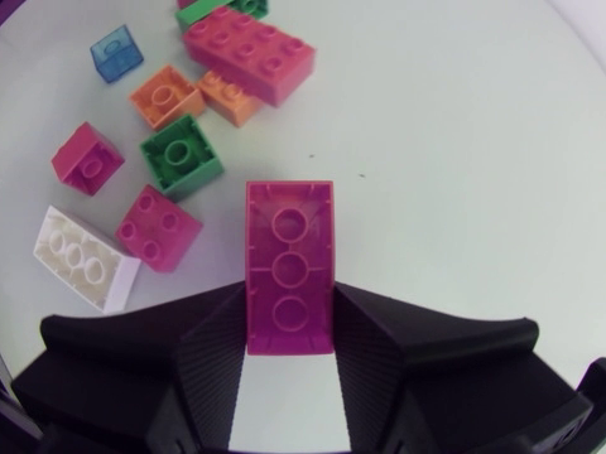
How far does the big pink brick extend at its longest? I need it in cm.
6.3 cm

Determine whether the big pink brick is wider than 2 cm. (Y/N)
Y

